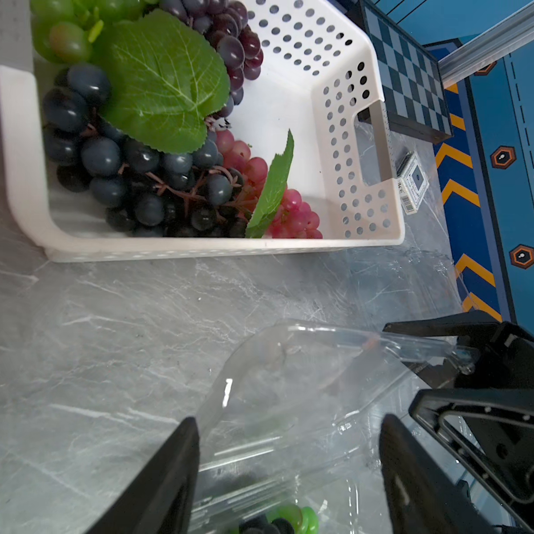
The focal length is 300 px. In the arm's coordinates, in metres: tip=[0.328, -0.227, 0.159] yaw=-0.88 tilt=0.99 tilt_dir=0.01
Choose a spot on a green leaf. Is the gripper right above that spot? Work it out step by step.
Green leaf: at (166, 71)
Going straight down, the gripper lands at: (140, 386)
Error right in the picture ~ -0.026 m (measured in the arm's xy plane; from this camera angle, the point appears right of the landing spot)
Error up in the picture ~ 0.165 m
Picture right, in the arm's axes = (cos(yaw), sin(yaw)) = (cos(-0.88), sin(-0.88)) = (0.637, -0.771)
Picture up, in the arm's axes = (-sin(yaw), cos(yaw)) = (0.771, 0.637)
Move = error right * picture right + error up * picture up = -0.026 * (0.637, -0.771) + 0.165 * (0.771, 0.637) = (0.111, 0.125) m
New position = tip + move = (0.328, -0.227) + (0.111, 0.125) = (0.439, -0.102) m
Length of the move = sqrt(0.111**2 + 0.125**2) = 0.167 m
Lined up (within 0.02 m)? 0.167 >= 0.02, so no
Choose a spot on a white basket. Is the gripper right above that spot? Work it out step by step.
White basket: at (317, 50)
Going straight down, the gripper lands at: (140, 386)
Error right in the picture ~ 0.127 m
Error up in the picture ~ 0.306 m
Picture right, in the arm's axes = (cos(yaw), sin(yaw)) = (cos(-0.88), sin(-0.88)) = (0.637, -0.771)
Picture up, in the arm's axes = (-sin(yaw), cos(yaw)) = (0.771, 0.637)
Move = error right * picture right + error up * picture up = 0.127 * (0.637, -0.771) + 0.306 * (0.771, 0.637) = (0.317, 0.097) m
New position = tip + move = (0.328, -0.227) + (0.317, 0.097) = (0.645, -0.130) m
Length of the move = sqrt(0.317**2 + 0.097**2) = 0.332 m
Lined up (within 0.02 m)? 0.332 >= 0.02, so no
